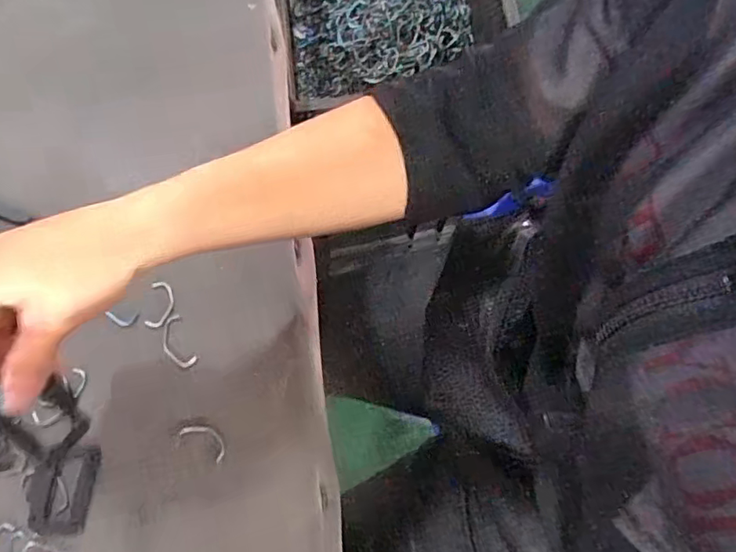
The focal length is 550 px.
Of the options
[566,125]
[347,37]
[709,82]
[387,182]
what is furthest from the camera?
[347,37]

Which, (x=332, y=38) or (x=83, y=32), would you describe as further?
(x=332, y=38)

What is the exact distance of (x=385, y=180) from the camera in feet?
1.045

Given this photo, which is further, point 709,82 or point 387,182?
point 387,182

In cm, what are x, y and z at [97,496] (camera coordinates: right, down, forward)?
(-17.2, 14.0, 34.0)

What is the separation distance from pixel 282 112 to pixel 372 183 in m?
0.224

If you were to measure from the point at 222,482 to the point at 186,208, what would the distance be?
0.181 metres

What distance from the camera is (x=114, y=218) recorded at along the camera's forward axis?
26.2cm

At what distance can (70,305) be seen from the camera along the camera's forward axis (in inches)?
10.07

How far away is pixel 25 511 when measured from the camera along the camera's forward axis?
0.334 m

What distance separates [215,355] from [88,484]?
0.112 meters

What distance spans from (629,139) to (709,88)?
40mm

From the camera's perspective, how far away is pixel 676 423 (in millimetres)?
235

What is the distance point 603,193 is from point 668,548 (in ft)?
0.512

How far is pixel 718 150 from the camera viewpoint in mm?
207

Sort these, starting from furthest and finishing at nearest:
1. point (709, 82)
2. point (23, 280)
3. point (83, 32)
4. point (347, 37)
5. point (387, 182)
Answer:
point (347, 37) → point (83, 32) → point (387, 182) → point (23, 280) → point (709, 82)

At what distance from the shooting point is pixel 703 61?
8.28 inches

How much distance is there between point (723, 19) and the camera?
0.658 feet

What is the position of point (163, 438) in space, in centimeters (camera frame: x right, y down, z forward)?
(-13.4, 10.6, 35.3)

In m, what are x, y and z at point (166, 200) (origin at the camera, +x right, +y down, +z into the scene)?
(-0.100, -0.038, 0.269)

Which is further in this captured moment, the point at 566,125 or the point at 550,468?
the point at 550,468

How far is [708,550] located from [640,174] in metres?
0.151

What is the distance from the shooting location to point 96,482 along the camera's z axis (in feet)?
1.124
